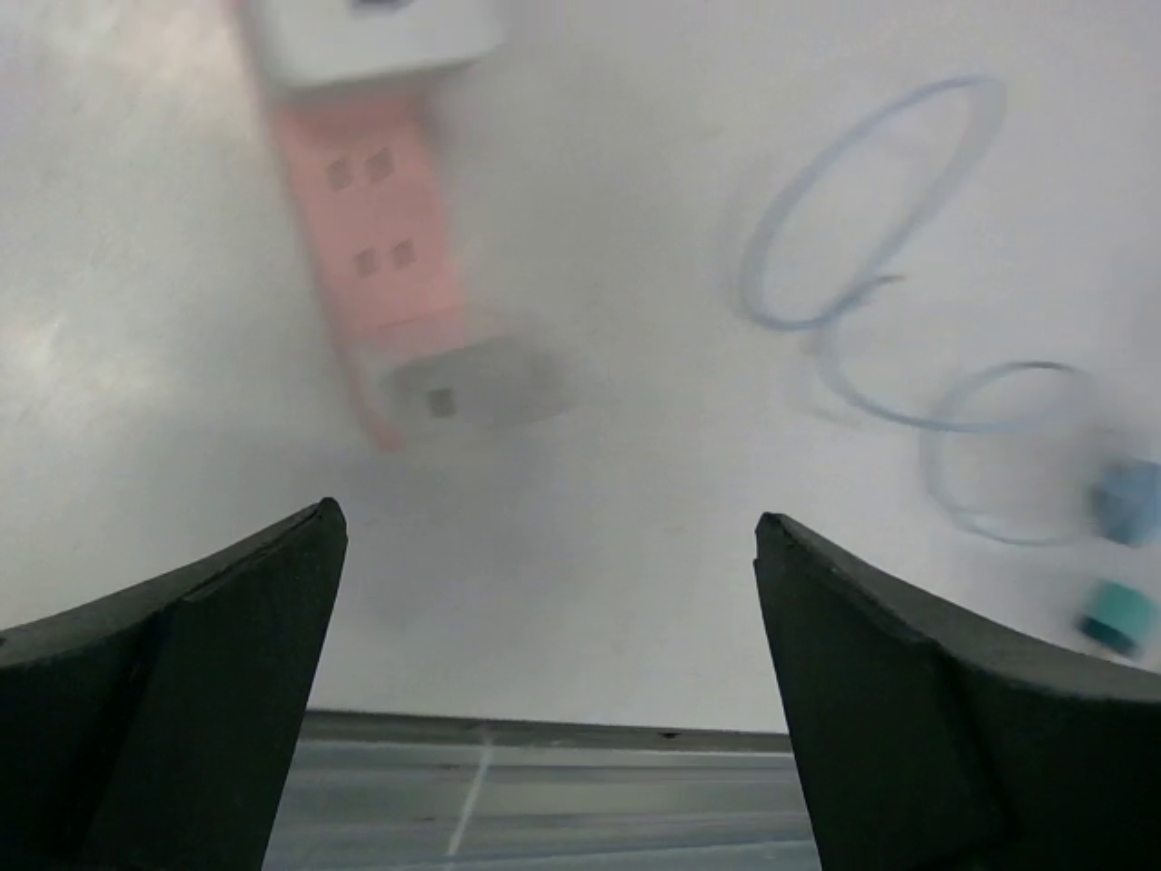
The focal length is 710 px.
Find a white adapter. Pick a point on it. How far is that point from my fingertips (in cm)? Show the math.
Where the fingertips would meet: pixel (549, 524), depth ≈ 14.9 cm
White adapter: pixel (316, 44), depth ≈ 16.1 cm
Forward = object depth − fingertip depth = 16.1 − 14.9 = 1.2 cm
Right of the fingertips ≈ -5.4 cm
Down from the fingertips ≈ -10.8 cm
Distance = √(forward² + right² + down²) = √(1.2² + (-5.4)² + (-10.8)²) = 12.1 cm
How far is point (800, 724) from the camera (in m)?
0.119
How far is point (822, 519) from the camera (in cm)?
38.4
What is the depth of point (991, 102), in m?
0.347
